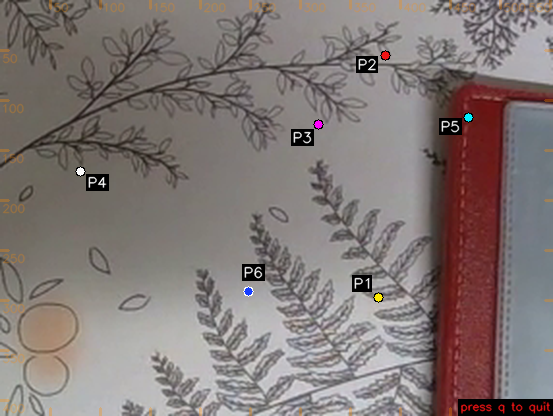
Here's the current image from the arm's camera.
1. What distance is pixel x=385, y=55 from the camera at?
18.8 centimetres
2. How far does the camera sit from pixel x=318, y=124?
18.3 centimetres
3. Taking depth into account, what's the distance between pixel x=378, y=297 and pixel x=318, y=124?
4.4 centimetres
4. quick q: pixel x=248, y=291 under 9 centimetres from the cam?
no
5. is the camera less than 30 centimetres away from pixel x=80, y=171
yes
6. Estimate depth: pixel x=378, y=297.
18.7 centimetres
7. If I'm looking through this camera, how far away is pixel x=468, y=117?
18.5 centimetres
